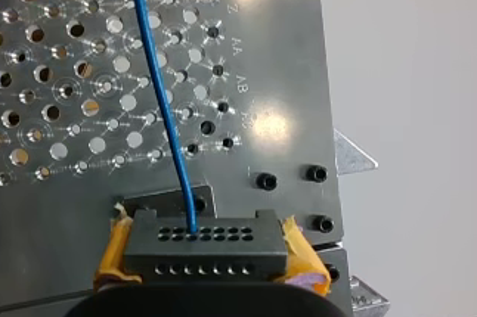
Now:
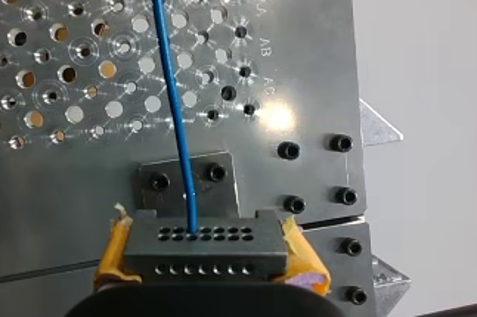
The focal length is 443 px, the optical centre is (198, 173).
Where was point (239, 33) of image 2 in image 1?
[217, 71]
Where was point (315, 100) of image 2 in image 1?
[291, 133]
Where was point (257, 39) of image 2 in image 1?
[234, 76]
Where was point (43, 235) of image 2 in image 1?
[29, 268]
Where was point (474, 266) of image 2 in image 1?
[452, 285]
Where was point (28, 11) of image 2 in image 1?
[13, 54]
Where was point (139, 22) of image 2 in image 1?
[120, 62]
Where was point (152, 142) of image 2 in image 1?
[134, 176]
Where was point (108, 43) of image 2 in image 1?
[91, 83]
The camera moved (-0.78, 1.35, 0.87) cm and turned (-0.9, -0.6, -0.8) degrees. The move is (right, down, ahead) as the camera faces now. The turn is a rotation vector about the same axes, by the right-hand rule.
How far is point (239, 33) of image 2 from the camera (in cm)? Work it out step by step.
In image 1: (217, 71)
Lens distortion: small
With the camera's turn undone = (217, 71) rotated by (0.9, 0.6, 0.8) degrees = (223, 64)
Parallax in y = 64 - 33 = 31 px
Pixels from centre = 64 - 173 = -109 px
Depth = (focal length × move down - pixels from centre × move ahead) / parallax = (443 × 1.35 - (-109) × 0.87) / 31 = (598.05 - (-94.83)) / 31 = 692.88 / 31 = 22.4 cm
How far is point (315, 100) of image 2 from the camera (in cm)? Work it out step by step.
In image 1: (291, 133)
Lens distortion: small
With the camera's turn undone = (291, 133) rotated by (0.9, 0.6, 0.8) degrees = (297, 127)
Parallax in y = 127 - 100 = 27 px
Pixels from centre = 127 - 173 = -46 px
Depth = (focal length × move down - pixels from centre × move ahead) / parallax = (443 × 1.35 - (-46) × 0.87) / 27 = (598.05 - (-40.02)) / 27 = 638.07 / 27 = 23.6 cm
